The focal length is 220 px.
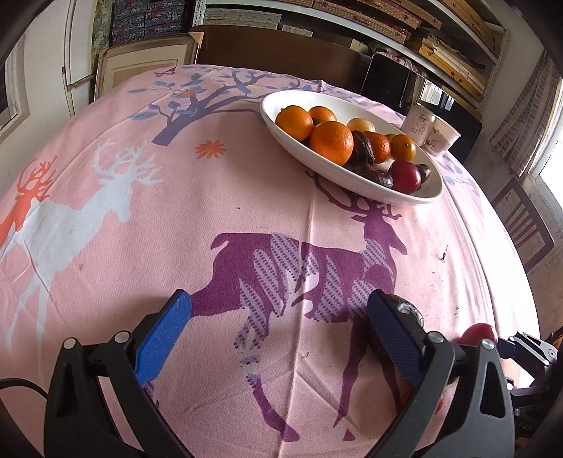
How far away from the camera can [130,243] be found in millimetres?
123

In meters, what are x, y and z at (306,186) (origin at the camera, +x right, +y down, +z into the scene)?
(0.025, -0.041, 0.193)

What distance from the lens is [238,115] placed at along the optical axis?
0.25 meters

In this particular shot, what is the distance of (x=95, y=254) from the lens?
0.11 metres

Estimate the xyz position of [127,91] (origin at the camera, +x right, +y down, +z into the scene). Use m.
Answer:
(-0.284, -0.263, 0.266)

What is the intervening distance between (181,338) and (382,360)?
124 mm

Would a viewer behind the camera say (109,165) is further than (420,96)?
No

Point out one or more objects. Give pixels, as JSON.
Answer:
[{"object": "wooden chair", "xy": [524, 221]}]

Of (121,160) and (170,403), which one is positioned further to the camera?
(121,160)

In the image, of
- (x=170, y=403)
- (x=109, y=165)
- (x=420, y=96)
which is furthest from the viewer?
(x=420, y=96)

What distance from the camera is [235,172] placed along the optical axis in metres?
0.18

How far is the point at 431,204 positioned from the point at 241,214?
253mm

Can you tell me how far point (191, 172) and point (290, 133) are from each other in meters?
0.10

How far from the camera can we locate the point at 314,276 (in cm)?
14.2

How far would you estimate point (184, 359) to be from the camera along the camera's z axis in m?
0.09

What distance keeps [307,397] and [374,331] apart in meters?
0.06

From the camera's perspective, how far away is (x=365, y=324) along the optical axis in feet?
0.42

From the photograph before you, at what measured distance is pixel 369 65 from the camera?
768 millimetres
